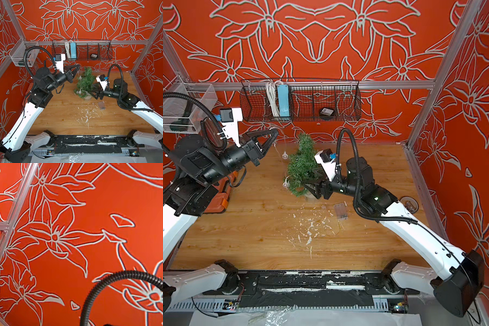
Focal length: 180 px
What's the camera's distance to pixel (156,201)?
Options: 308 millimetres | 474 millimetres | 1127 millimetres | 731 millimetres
731 millimetres
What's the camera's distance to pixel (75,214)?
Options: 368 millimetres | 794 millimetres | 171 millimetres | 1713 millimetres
794 millimetres
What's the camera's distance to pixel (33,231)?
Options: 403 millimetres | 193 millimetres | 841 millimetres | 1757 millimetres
841 millimetres
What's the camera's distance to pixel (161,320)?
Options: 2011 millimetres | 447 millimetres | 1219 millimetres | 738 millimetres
738 millimetres
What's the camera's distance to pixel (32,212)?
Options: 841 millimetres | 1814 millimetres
841 millimetres
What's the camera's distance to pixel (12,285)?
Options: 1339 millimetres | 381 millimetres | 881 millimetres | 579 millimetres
881 millimetres
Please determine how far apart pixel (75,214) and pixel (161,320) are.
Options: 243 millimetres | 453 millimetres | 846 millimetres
453 millimetres
